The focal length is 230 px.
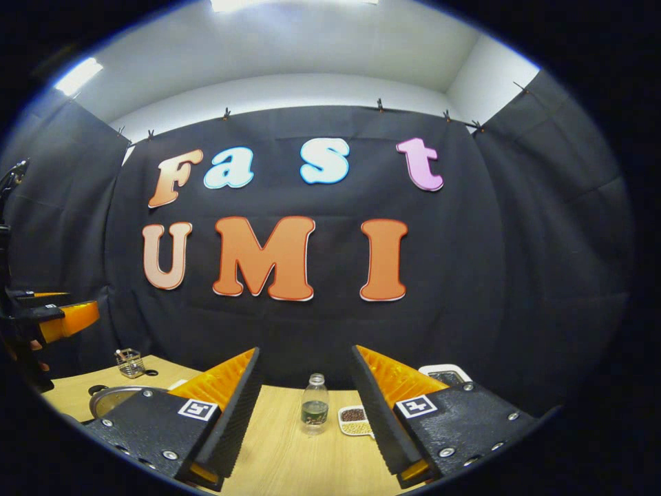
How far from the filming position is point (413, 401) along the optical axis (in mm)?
68

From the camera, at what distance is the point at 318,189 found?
703 mm

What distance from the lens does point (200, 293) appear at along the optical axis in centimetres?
67.3

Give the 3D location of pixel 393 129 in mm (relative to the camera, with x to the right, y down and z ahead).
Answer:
(253, -508, 734)

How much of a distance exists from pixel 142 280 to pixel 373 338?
92.0cm

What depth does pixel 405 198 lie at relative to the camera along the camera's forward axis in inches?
27.60

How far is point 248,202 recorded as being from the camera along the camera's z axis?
2.295 feet

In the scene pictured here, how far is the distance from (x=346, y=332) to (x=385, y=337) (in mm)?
127

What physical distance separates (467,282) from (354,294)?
1.325ft

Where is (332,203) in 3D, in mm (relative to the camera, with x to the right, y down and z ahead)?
(10, -157, 693)

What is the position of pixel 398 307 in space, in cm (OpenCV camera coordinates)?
(21.5, 20.1, 66.1)

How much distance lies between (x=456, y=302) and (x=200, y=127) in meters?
1.240

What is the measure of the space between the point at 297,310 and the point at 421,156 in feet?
2.411

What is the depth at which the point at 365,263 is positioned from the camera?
0.673m

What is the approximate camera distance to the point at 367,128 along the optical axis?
73.0cm

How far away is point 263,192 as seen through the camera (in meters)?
0.705

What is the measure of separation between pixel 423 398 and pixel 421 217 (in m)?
0.701

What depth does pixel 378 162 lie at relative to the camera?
712 mm
